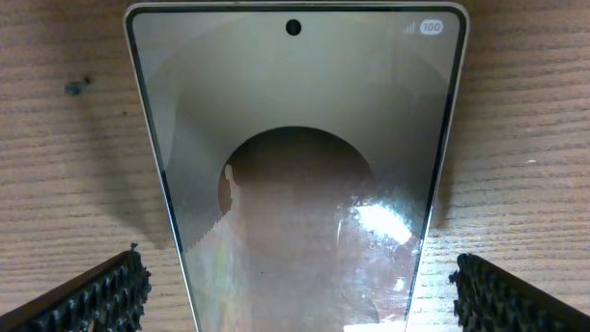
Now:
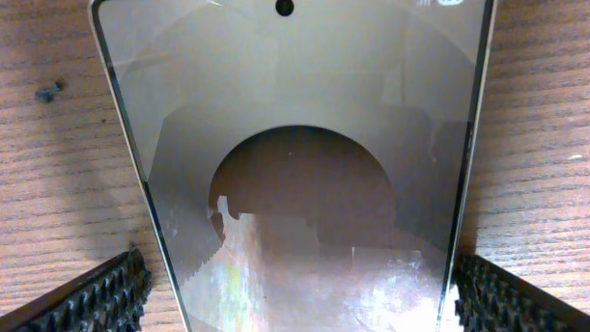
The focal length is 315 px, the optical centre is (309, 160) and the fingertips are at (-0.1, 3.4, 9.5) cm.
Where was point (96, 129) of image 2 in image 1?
[117, 121]
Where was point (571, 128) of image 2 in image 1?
[527, 138]
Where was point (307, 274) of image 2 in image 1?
[299, 253]
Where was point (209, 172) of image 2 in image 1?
[219, 164]
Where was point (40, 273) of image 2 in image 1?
[56, 247]
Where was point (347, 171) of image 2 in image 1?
[338, 167]
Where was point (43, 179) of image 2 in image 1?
[66, 162]
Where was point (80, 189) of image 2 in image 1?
[99, 173]
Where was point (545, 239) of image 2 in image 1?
[503, 230]
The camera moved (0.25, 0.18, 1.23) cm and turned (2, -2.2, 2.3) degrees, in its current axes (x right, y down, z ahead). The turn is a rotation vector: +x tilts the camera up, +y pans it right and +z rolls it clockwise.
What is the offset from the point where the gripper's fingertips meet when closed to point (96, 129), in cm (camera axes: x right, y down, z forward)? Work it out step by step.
In image 1: (117, 121)
Lens distortion: small
Corrected for the turn = (117, 121) rotated by (-2, 2.2, -2.3) degrees = (133, 140)
Parallax in x = 133 - 96 = 37 px
Pixels from centre = 133 - 309 = -176 px
Depth = (focal length × move right - pixels from centre × move ahead) / parallax = (315 × 0.25 - (-176) × 1.23) / 37 = (78.75 - (-216.48)) / 37 = 295.23 / 37 = 8.0 cm
Right of the camera = (x - centre x) × depth / focal length = (96 - 309) × 8.0 / 315 = -5.4 cm
Down from the camera = (y - centre y) × depth / focal length = (129 - 160) × 8.0 / 315 = -0.8 cm
Offset = (right, down, depth) - fingertips = (-5.4, -0.8, 8.0) - (-0.1, 3.4, 9.5) = (-5.3, -4.2, -1.5) cm
Would closing now pinch that exact spot? no
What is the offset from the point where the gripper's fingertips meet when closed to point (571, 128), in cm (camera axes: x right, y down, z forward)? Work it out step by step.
In image 1: (527, 138)
Lens distortion: small
Corrected for the turn = (527, 138) rotated by (-2, 2.2, -2.3) degrees = (544, 139)
Parallax in x = 544 - 571 = -27 px
Pixels from centre = 544 - 309 = 235 px
Depth = (focal length × move right - pixels from centre × move ahead) / parallax = (315 × 0.25 - 235 × 1.23) / (-27) = (78.75 - 289.05) / (-27) = -210.3 / (-27) = 7.8 cm
Right of the camera = (x - centre x) × depth / focal length = (571 - 309) × 7.8 / 315 = 6.5 cm
Down from the camera = (y - centre y) × depth / focal length = (128 - 160) × 7.8 / 315 = -0.8 cm
Offset = (right, down, depth) - fingertips = (6.5, -0.8, 7.8) - (-0.1, 3.4, 9.5) = (6.6, -4.2, -1.7) cm
Would closing now pinch that exact spot? no
